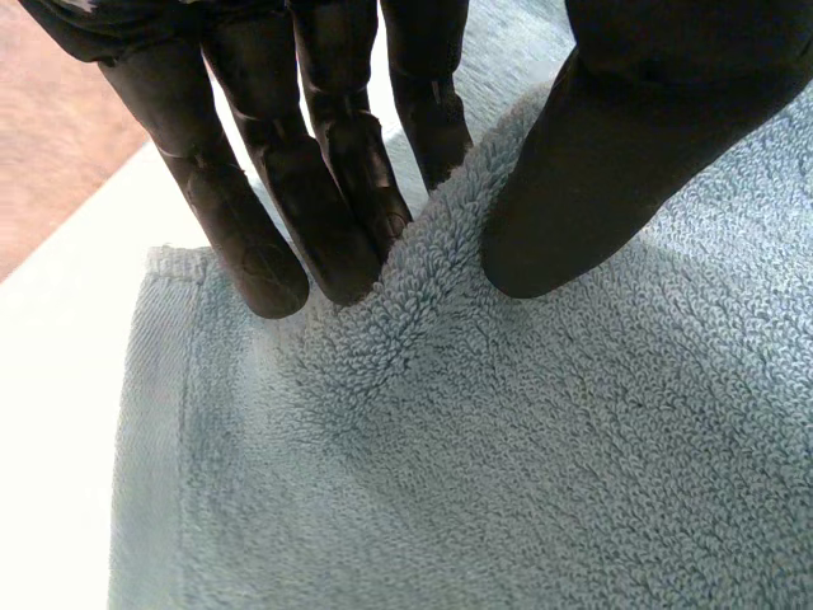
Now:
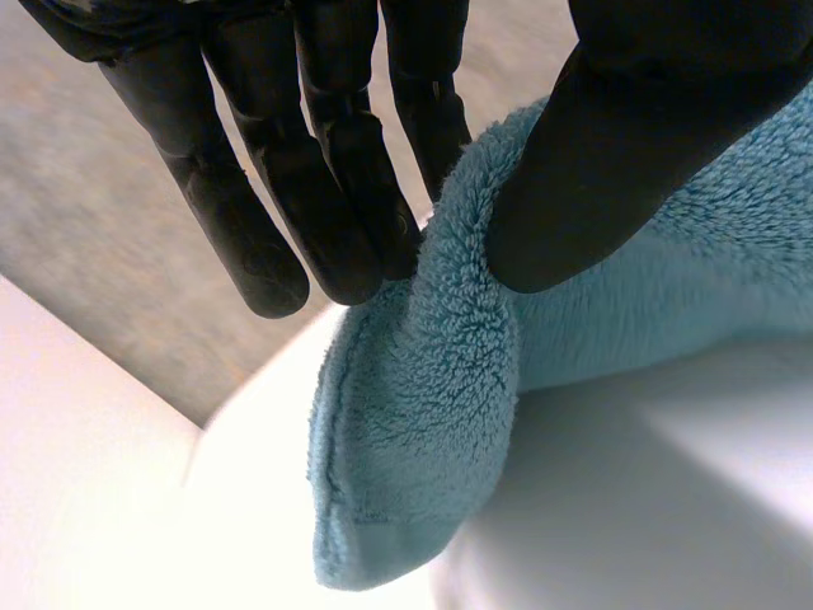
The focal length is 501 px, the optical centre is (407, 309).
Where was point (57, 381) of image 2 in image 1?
out of view
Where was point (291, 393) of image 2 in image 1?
[72, 287]
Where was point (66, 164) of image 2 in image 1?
out of view
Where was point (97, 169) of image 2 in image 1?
out of view
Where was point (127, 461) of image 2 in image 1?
out of view
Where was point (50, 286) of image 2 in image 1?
out of view
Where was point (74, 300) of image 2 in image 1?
out of view
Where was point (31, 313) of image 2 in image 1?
out of view
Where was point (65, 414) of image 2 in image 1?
out of view
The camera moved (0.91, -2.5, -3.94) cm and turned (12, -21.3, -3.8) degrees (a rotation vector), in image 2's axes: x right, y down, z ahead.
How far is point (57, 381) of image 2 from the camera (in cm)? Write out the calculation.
Match in image 1: out of view, so can't triangulate
Estimated depth ≈ 50.9 cm
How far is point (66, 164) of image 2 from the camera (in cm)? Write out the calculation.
Match in image 1: out of view, so can't triangulate
Estimated depth ≈ 56.1 cm
